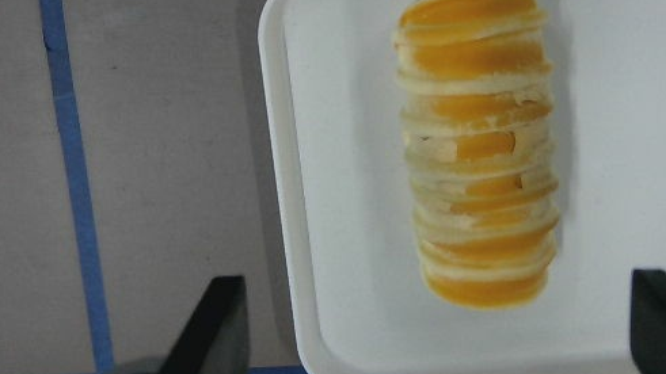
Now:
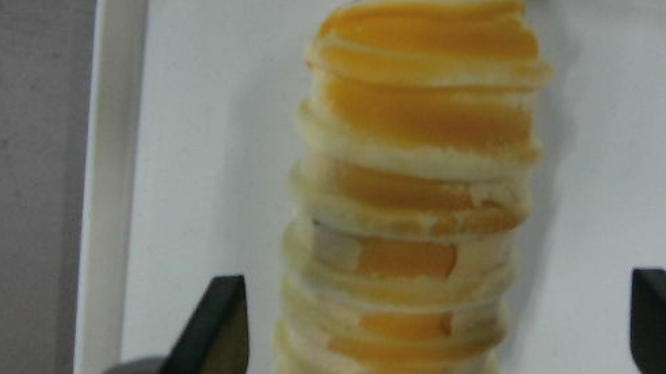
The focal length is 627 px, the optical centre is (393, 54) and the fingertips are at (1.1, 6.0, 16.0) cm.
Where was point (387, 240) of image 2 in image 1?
[471, 136]
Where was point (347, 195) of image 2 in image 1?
[441, 115]
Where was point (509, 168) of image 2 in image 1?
[534, 78]
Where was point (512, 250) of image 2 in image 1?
[549, 130]
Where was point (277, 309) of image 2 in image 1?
[410, 202]
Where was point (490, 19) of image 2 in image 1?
out of view
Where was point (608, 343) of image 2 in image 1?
[634, 186]
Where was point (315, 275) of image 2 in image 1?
[432, 170]
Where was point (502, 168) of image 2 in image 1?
[530, 79]
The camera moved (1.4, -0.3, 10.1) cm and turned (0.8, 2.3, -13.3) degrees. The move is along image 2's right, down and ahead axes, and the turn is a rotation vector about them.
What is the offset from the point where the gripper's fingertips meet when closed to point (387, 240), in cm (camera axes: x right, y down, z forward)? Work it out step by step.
In image 1: (471, 136)
Lens distortion: small
Without the rotation = (471, 136) rotated by (-0.8, -2.3, 13.3) degrees = (424, 157)
Parallax in y = 157 − 240 = -83 px
Pixels from centre = 157 − 54 = 103 px
Depth = (focal length × move down − pixels from centre × move ahead) / parallax = (627 × (-0.3) − 103 × 10.1) / (-83) = (-188.1 − 1040.3) / (-83) = -1228.4 / (-83) = 14.8 cm
Right of the camera = (x − centre x) × depth / focal length = (387 − 393) × 14.8 / 627 = -0.1 cm
Down from the camera = (y − centre y) × depth / focal length = (240 − 54) × 14.8 / 627 = 4.4 cm
From the fingertips = (right, down, depth) − fingertips = (-0.1, 4.4, 14.8) − (1.1, 6.0, 16.0) = (-1.2, -1.6, -1.2) cm
Is that point where the fingertips would close? maybe
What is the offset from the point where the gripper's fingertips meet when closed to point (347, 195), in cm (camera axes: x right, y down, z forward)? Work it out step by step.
In image 1: (441, 115)
Lens distortion: small
Without the rotation = (441, 115) rotated by (-0.8, -2.3, 13.3) degrees = (400, 130)
Parallax in y = 130 − 195 = -65 px
Pixels from centre = 130 − 54 = 76 px
Depth = (focal length × move down − pixels from centre × move ahead) / parallax = (627 × (-0.3) − 76 × 10.1) / (-65) = (-188.1 − 767.6) / (-65) = -955.7 / (-65) = 14.7 cm
Right of the camera = (x − centre x) × depth / focal length = (347 − 393) × 14.7 / 627 = -1.1 cm
Down from the camera = (y − centre y) × depth / focal length = (195 − 54) × 14.7 / 627 = 3.3 cm
From the fingertips = (right, down, depth) − fingertips = (-1.1, 3.3, 14.7) − (1.1, 6.0, 16.0) = (-2.2, -2.7, -1.3) cm
Is that point where the fingertips would close? no
